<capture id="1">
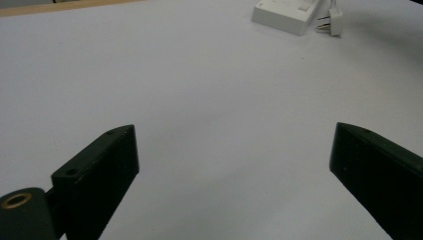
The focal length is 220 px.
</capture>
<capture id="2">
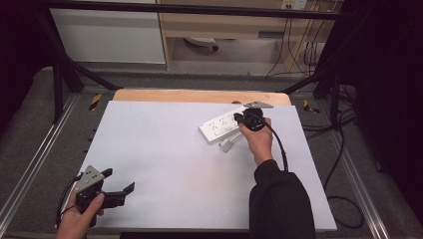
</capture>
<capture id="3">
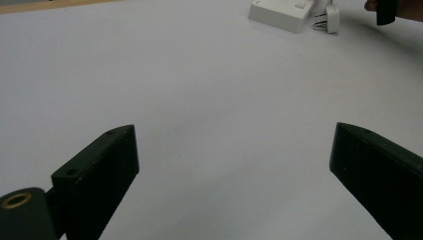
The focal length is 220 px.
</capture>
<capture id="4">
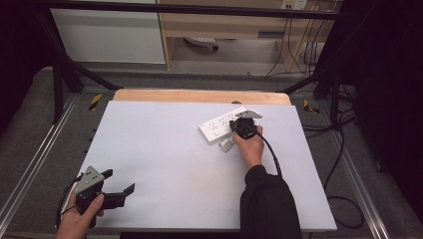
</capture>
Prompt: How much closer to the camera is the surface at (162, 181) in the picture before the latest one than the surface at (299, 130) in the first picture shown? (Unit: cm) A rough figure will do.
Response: 4 cm

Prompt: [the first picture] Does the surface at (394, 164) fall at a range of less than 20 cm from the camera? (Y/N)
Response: Y

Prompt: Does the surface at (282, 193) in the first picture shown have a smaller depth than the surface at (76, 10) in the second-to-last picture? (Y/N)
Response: Y

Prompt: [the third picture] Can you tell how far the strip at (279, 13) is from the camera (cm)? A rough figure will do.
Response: 33 cm

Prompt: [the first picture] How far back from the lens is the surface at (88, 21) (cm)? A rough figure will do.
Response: 33 cm

